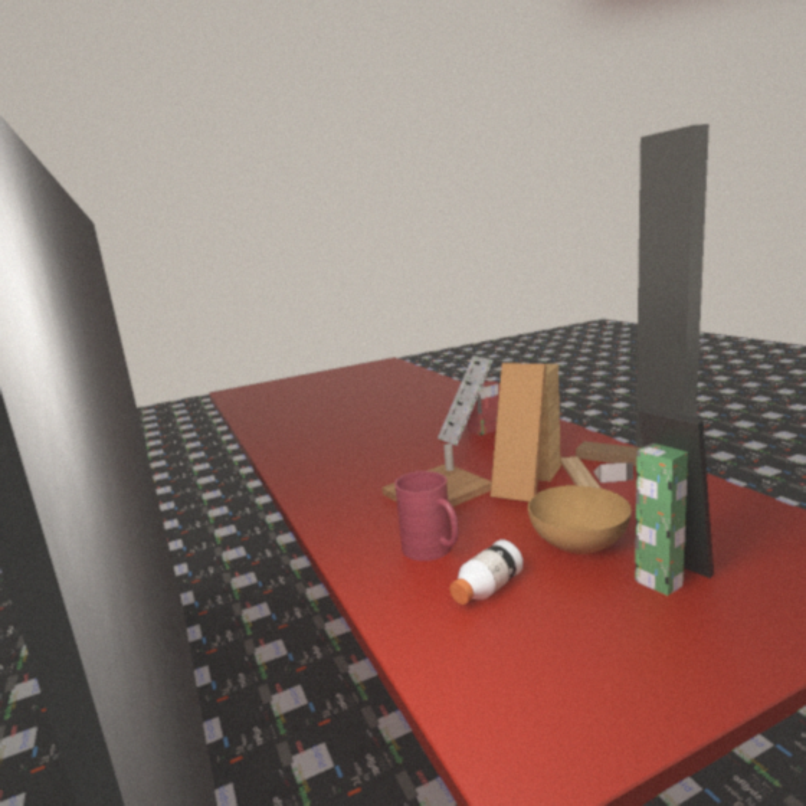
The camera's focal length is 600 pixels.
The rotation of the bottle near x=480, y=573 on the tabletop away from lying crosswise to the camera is 45°.
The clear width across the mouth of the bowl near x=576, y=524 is 6 inches.
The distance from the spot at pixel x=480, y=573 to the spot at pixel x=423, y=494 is 6 inches.
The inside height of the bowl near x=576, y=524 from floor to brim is 2 inches.
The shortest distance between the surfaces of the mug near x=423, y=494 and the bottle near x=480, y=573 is 2 inches.
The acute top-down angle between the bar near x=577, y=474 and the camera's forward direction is 2°.
